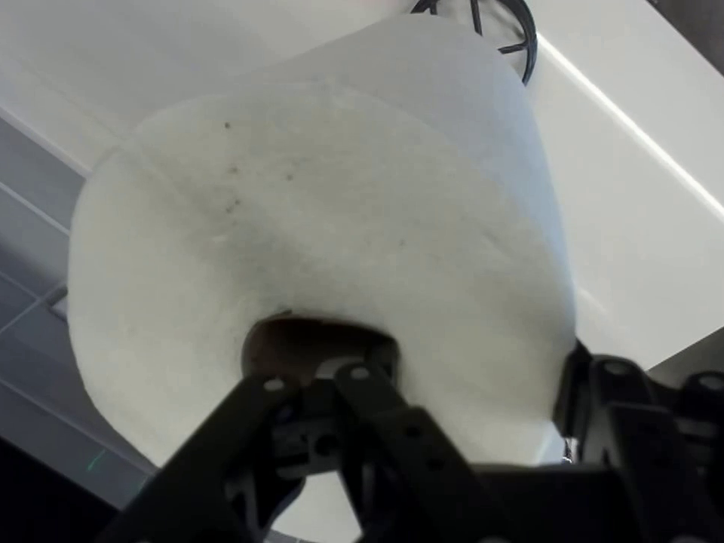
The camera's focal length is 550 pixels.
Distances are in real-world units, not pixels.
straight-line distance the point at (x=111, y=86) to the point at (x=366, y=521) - 86 cm
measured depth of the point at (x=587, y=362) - 13 cm
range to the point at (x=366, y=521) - 10 cm
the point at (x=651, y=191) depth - 72 cm
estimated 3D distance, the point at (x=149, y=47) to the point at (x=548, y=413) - 79 cm
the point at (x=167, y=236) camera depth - 13 cm
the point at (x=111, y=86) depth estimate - 81 cm
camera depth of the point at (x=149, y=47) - 77 cm
